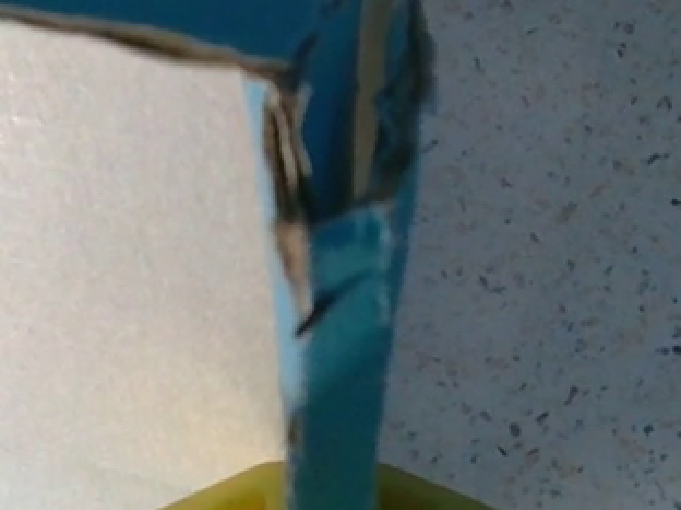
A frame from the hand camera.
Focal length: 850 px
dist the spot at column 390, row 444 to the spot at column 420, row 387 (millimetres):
15
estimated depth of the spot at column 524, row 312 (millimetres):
197
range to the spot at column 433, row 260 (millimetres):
191
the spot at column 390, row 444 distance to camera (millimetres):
197
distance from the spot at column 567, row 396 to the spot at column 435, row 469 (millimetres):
35
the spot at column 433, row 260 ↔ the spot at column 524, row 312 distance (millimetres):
25
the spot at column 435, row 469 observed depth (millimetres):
201
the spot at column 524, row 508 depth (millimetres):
206
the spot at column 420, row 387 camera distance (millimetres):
196
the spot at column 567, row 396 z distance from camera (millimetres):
202
